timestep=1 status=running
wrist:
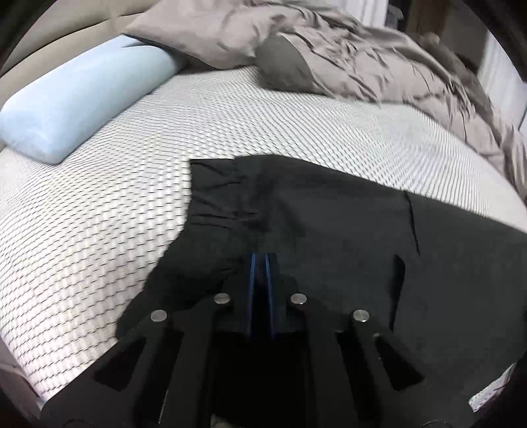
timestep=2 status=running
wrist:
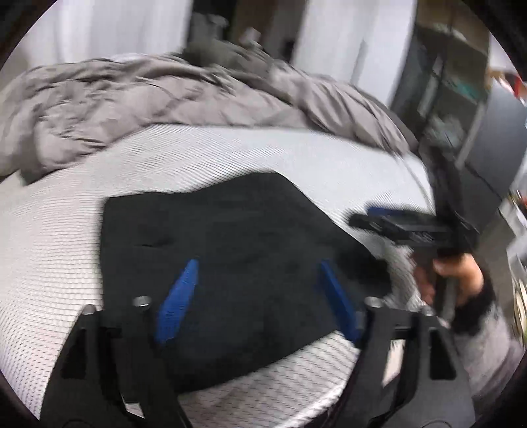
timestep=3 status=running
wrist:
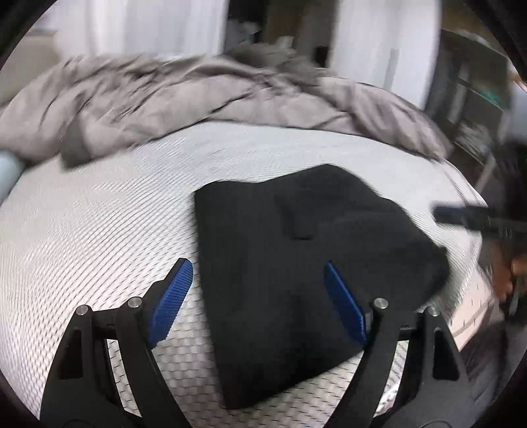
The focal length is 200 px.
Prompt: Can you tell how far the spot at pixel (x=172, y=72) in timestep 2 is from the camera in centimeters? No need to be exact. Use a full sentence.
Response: The distance between the lens and the spot at pixel (x=172, y=72) in timestep 2 is 57 centimeters.

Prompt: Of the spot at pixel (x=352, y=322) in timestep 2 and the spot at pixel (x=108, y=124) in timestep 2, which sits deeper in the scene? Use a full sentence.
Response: Looking at the spot at pixel (x=352, y=322) in timestep 2 and the spot at pixel (x=108, y=124) in timestep 2, the one further back is the spot at pixel (x=108, y=124) in timestep 2.

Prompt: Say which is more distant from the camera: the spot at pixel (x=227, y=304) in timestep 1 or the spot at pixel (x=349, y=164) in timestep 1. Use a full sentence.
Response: Of the spot at pixel (x=227, y=304) in timestep 1 and the spot at pixel (x=349, y=164) in timestep 1, the one farther from the camera is the spot at pixel (x=349, y=164) in timestep 1.

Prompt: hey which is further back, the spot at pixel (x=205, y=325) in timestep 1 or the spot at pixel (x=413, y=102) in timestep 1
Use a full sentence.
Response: Of the spot at pixel (x=205, y=325) in timestep 1 and the spot at pixel (x=413, y=102) in timestep 1, the one with the larger depth is the spot at pixel (x=413, y=102) in timestep 1.

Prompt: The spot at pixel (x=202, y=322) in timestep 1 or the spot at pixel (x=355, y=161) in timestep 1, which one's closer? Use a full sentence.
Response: Of the spot at pixel (x=355, y=161) in timestep 1 and the spot at pixel (x=202, y=322) in timestep 1, the camera is closer to the spot at pixel (x=202, y=322) in timestep 1.

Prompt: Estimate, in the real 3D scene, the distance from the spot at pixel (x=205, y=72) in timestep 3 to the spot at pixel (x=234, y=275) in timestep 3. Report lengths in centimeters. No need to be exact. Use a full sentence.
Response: The distance separating the spot at pixel (x=205, y=72) in timestep 3 and the spot at pixel (x=234, y=275) in timestep 3 is roughly 73 centimeters.

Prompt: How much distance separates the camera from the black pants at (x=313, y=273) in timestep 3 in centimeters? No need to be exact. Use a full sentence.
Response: From where the picture was taken, the black pants at (x=313, y=273) in timestep 3 is about 18 centimeters away.

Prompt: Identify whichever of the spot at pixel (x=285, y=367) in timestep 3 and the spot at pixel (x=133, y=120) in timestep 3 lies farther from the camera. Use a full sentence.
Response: Measured from the camera, the farther of the spot at pixel (x=285, y=367) in timestep 3 and the spot at pixel (x=133, y=120) in timestep 3 is the spot at pixel (x=133, y=120) in timestep 3.

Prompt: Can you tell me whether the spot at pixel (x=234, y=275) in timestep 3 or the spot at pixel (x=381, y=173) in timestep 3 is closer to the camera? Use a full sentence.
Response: When the spot at pixel (x=234, y=275) in timestep 3 and the spot at pixel (x=381, y=173) in timestep 3 are compared by distance to the camera, the closer is the spot at pixel (x=234, y=275) in timestep 3.

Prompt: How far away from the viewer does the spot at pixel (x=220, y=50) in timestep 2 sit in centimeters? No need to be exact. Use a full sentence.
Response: The camera sees the spot at pixel (x=220, y=50) in timestep 2 at a depth of 67 centimeters.

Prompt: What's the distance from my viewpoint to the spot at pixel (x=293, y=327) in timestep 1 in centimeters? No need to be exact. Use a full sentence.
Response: The camera sees the spot at pixel (x=293, y=327) in timestep 1 at a depth of 6 centimeters.

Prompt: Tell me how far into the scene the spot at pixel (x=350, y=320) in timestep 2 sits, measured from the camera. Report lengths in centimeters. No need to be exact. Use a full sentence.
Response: Along the camera's viewing axis, the spot at pixel (x=350, y=320) in timestep 2 is 7 centimeters out.

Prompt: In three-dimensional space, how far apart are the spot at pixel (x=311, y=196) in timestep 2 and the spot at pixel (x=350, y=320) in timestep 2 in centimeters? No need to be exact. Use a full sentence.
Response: The spot at pixel (x=311, y=196) in timestep 2 and the spot at pixel (x=350, y=320) in timestep 2 are 36 centimeters apart.

